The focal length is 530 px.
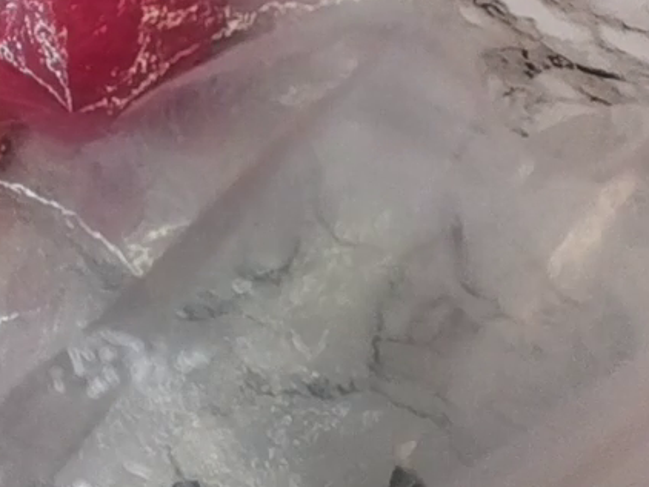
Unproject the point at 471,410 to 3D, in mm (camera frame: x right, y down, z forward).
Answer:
(34, 39, 116)

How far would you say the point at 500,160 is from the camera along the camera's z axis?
127mm

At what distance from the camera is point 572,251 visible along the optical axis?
0.385ft

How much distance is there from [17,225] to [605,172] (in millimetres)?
180

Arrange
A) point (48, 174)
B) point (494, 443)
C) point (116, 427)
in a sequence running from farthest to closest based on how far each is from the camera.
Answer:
point (48, 174), point (116, 427), point (494, 443)

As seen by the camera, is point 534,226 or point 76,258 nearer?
point 534,226

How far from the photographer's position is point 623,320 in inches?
4.36

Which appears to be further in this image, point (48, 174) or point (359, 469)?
point (48, 174)

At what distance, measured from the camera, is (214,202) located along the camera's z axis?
0.478 feet

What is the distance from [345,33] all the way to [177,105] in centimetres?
5.6

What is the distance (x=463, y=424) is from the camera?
0.116 meters

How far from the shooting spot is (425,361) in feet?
0.399

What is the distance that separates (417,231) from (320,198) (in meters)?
0.027

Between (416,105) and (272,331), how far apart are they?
0.070 m

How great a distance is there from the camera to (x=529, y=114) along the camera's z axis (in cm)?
12.7

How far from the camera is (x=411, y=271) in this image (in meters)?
0.127

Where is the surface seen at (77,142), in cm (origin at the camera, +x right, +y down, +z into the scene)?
(-8.2, -3.4, 16.2)

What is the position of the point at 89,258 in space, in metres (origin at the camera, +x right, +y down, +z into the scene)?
(-0.072, 0.005, 0.153)

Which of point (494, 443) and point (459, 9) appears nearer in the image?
point (494, 443)

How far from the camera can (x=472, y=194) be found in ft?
0.416

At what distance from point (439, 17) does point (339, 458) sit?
0.121 meters

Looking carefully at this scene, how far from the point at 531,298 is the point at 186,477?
0.099 meters

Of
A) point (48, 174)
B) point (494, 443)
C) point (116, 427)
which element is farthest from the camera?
point (48, 174)
